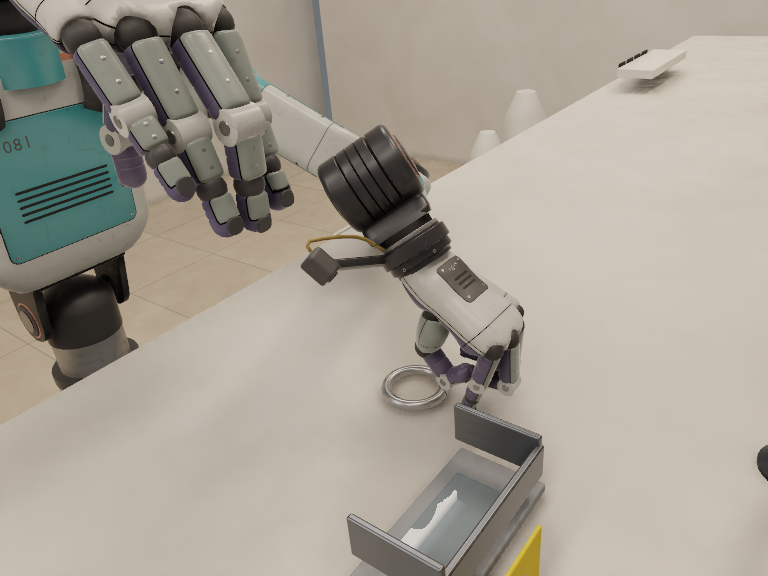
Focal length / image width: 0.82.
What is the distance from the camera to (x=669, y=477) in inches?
19.38

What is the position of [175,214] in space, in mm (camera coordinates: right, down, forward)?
(-1165, -411, 3536)

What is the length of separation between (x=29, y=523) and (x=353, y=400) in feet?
0.93

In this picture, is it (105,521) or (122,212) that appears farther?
(122,212)

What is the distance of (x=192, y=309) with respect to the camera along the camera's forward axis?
2.56 meters

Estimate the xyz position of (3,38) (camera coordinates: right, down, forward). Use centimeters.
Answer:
(-38.7, -25.4, 64.4)

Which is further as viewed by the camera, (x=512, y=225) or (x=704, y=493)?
(x=512, y=225)

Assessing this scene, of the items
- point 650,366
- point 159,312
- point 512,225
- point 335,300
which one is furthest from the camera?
point 159,312

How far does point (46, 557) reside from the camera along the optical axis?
471 mm

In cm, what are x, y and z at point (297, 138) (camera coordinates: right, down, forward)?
(-11.3, -19.6, 82.9)

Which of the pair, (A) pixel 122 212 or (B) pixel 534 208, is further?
(B) pixel 534 208

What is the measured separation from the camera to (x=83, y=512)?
0.51 m

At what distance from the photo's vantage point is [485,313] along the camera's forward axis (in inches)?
20.41

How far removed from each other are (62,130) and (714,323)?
756 millimetres

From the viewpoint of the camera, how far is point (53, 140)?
723 mm

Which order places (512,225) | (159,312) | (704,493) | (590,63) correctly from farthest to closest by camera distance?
1. (590,63)
2. (159,312)
3. (512,225)
4. (704,493)

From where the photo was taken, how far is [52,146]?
2.378ft

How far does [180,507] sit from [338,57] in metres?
4.03

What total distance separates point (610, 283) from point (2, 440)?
0.67 metres

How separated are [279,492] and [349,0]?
392.9 cm

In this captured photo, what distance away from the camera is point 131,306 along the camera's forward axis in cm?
262.1

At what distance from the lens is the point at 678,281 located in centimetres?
75.7

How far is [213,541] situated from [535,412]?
0.958ft
